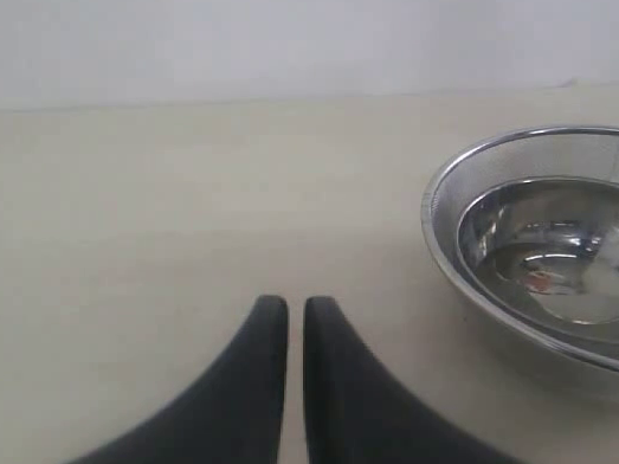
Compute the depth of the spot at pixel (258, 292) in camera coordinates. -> 39.8 cm
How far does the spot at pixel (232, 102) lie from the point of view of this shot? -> 66.9 cm
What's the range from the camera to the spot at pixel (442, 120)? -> 61.2 cm
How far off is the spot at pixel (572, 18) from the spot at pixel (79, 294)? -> 55.6 cm
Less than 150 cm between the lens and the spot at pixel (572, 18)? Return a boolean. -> True
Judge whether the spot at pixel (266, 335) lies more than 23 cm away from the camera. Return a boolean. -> False
